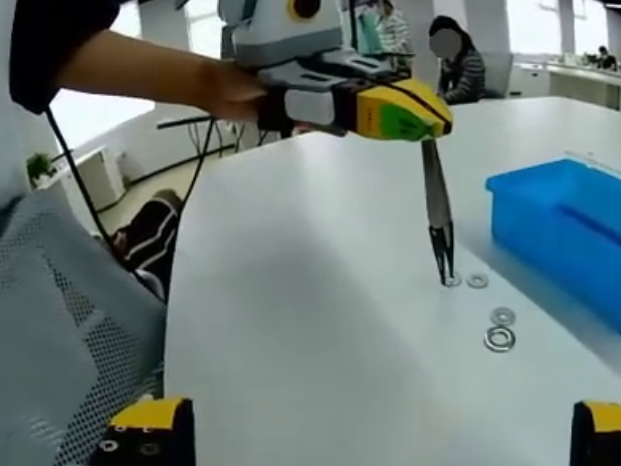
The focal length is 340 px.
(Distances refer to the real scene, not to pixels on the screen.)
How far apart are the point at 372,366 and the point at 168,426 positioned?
0.12 meters

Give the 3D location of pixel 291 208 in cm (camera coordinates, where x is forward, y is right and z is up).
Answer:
(39.6, -2.3, 2.9)

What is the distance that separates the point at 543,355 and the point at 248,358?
18.1 cm

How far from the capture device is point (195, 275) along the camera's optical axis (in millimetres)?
310

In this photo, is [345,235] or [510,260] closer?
[510,260]

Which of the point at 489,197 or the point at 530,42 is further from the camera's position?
the point at 530,42

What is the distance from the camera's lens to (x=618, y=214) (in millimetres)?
203

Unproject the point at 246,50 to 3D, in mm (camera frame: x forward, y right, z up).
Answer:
(214, -52, 129)

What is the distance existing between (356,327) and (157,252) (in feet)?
2.39

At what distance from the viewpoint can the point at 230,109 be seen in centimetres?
26.5

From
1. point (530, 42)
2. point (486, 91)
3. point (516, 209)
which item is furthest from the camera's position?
point (530, 42)

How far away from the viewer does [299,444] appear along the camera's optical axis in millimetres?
144

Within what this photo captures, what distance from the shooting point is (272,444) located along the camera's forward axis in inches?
5.80

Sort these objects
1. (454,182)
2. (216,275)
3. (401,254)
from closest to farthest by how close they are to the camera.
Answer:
(401,254), (216,275), (454,182)

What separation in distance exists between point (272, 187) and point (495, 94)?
7.343 ft

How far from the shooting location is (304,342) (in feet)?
0.68

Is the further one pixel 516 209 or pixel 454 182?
pixel 454 182

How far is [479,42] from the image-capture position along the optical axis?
3375 millimetres

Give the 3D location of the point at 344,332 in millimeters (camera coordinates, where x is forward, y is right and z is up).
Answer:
(207, 20, -63)

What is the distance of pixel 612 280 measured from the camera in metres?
0.14

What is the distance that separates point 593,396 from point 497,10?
4.84 meters

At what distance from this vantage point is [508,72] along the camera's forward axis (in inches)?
76.52

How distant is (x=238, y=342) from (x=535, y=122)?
71.0 centimetres
